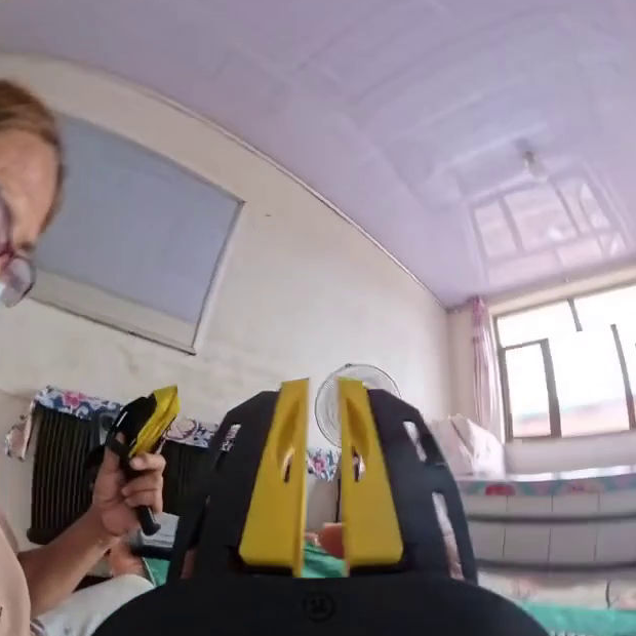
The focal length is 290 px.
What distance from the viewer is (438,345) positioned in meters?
4.137

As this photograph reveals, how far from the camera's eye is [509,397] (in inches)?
139.20

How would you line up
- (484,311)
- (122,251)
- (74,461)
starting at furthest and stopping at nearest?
(484,311), (122,251), (74,461)

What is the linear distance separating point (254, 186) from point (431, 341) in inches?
120.03

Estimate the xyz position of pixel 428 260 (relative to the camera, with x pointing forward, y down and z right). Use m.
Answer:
(4.026, -0.881, 1.559)

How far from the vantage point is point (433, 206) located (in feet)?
10.828

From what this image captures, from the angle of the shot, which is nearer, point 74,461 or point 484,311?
point 74,461

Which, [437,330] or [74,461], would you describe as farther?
[437,330]

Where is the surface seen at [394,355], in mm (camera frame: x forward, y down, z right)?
(3302, 416, 893)

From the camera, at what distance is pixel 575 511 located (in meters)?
0.911

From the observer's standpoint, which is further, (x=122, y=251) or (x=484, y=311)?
(x=484, y=311)

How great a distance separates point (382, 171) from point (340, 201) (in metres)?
0.627

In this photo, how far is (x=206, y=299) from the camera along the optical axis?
80.55 inches

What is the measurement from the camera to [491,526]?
1.200 meters

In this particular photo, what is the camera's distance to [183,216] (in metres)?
2.142

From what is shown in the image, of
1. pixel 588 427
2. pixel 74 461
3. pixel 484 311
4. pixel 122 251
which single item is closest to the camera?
pixel 74 461

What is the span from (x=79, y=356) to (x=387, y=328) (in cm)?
299.1

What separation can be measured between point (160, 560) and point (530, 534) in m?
1.862

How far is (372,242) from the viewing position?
12.560 ft

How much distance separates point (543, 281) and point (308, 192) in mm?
3738

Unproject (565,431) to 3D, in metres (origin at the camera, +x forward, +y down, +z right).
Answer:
(2.737, 1.279, 3.276)

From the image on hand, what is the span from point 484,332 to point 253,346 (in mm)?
3539

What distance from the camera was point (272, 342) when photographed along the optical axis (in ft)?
7.514
